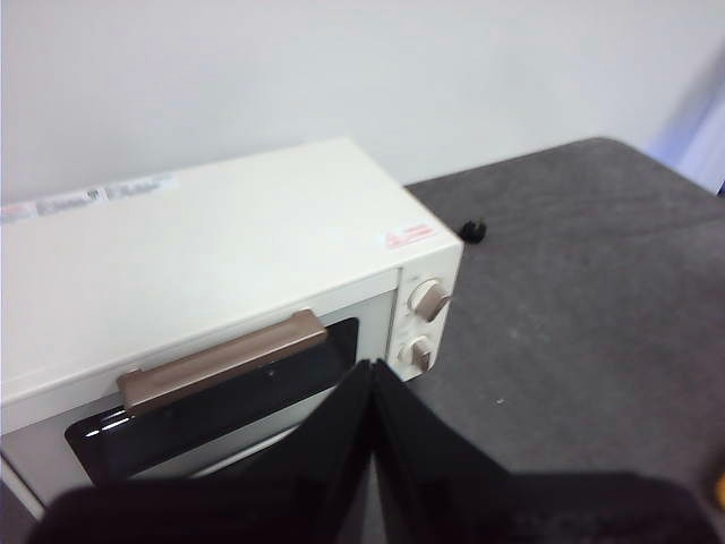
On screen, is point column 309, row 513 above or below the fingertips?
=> below
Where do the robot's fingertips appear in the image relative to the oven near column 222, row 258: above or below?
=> below
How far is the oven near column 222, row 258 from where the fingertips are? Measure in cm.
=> approximately 29.6 centimeters
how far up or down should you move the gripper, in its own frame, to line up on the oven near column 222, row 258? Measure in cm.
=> down by 5.7 centimeters
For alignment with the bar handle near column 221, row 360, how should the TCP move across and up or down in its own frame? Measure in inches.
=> left by 3.9 inches / down by 4.0 inches
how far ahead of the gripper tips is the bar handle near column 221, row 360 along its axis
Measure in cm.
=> approximately 19.0 centimeters
